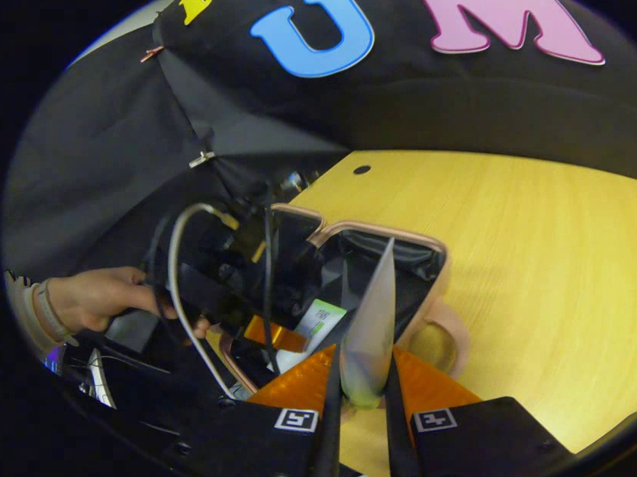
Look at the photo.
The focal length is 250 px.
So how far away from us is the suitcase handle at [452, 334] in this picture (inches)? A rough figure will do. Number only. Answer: 10
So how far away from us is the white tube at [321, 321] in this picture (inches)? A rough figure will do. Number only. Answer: 13
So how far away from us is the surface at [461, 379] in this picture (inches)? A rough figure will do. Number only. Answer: 8
